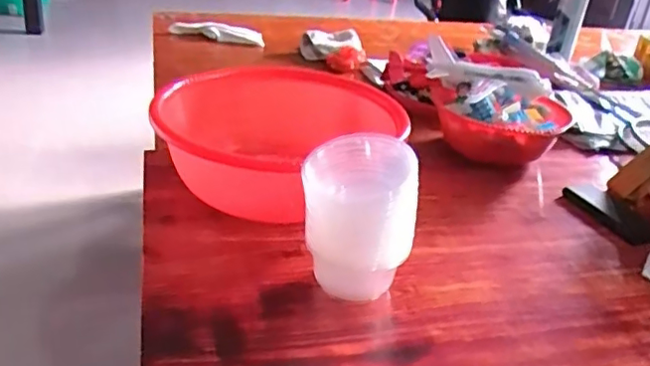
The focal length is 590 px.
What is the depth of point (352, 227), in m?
0.604
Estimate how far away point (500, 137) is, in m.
0.976
